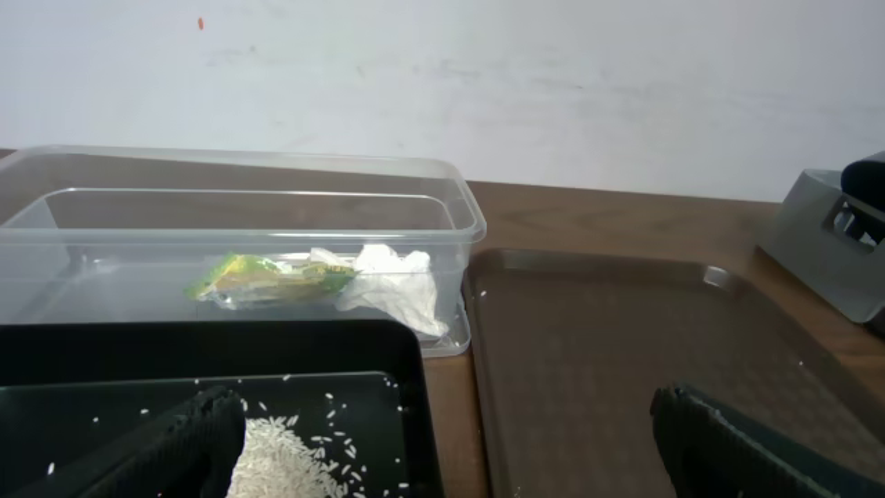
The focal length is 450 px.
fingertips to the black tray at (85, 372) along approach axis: 14.2 cm.
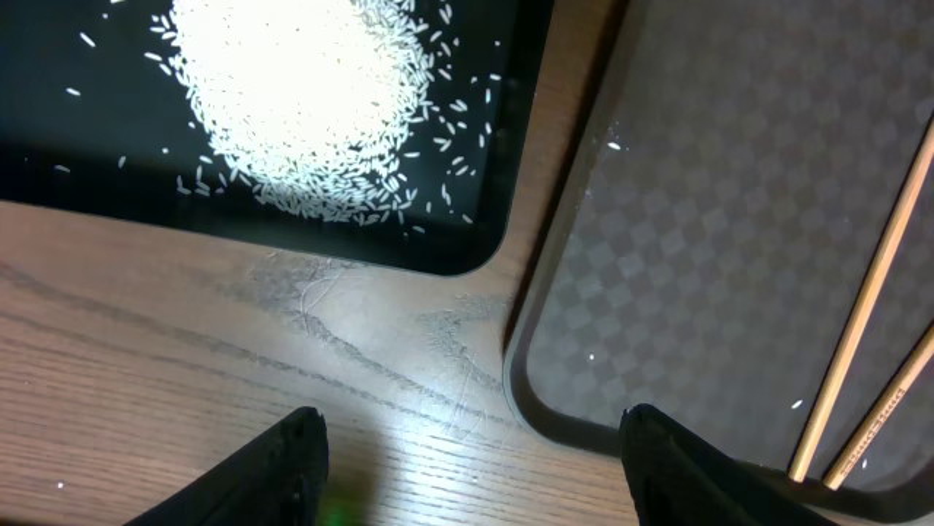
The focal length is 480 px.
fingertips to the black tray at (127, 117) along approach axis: 15.5 cm.
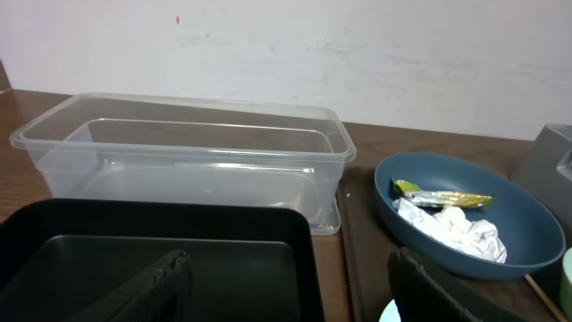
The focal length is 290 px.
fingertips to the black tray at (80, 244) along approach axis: 14.9 cm.
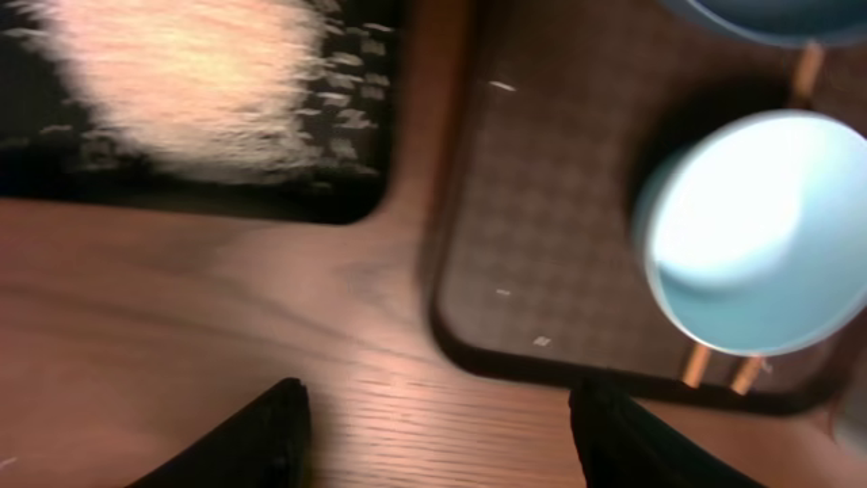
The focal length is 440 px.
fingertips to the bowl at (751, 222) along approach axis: 17.1 cm.
